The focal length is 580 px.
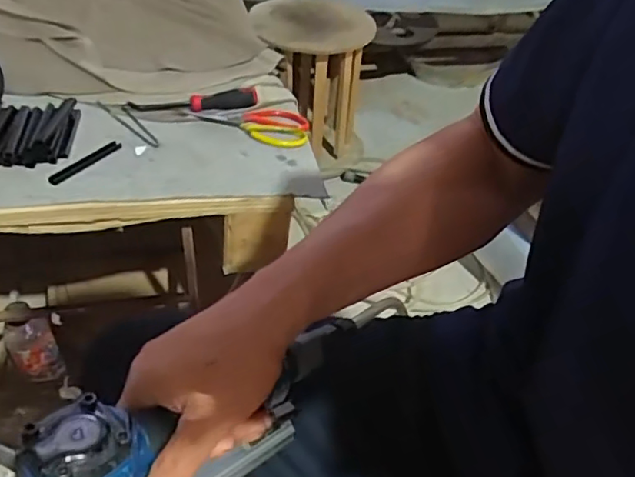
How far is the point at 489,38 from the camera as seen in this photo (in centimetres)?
179.2

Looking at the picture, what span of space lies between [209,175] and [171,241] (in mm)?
238

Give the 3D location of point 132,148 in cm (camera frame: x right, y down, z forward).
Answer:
(-25.4, -12.4, 80.3)

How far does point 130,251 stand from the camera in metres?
0.974

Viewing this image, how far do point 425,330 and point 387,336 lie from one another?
3.7 centimetres

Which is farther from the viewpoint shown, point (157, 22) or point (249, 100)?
point (157, 22)

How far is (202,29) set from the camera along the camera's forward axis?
109.1 centimetres

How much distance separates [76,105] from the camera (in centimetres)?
84.4

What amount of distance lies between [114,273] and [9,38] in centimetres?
44.0

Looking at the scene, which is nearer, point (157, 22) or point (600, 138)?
point (600, 138)

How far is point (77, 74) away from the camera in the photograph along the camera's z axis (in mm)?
908

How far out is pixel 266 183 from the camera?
0.774 metres

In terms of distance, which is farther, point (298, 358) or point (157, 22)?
point (157, 22)

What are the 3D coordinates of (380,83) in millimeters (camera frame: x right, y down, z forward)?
(207, -512, 1931)

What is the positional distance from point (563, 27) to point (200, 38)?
2.760ft

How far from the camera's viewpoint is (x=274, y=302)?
1.167 feet

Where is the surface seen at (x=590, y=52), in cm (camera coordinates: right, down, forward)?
(14.1, -9.6, 30.2)

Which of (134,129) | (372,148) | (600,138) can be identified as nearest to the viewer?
(600,138)

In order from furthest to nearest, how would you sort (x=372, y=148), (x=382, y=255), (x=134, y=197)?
1. (x=372, y=148)
2. (x=134, y=197)
3. (x=382, y=255)

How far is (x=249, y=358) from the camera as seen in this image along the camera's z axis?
0.346 m

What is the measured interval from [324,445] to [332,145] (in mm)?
1169

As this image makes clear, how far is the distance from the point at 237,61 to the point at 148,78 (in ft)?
0.492

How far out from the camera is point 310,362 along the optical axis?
0.427 meters
